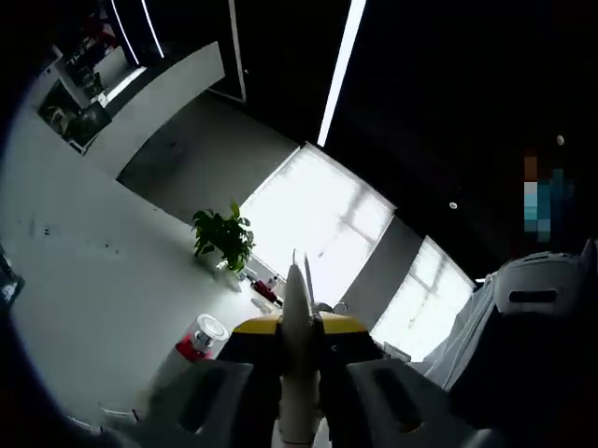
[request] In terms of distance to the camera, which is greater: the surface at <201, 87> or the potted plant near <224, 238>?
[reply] Of the surface at <201, 87> and the potted plant near <224, 238>, the more remote from the camera is the surface at <201, 87>.
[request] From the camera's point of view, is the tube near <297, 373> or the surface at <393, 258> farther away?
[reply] Of the pair the surface at <393, 258> and the tube near <297, 373>, the one farther out is the surface at <393, 258>.
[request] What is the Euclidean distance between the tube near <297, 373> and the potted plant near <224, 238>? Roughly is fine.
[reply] The distance of the tube near <297, 373> from the potted plant near <224, 238> is about 0.9 m.
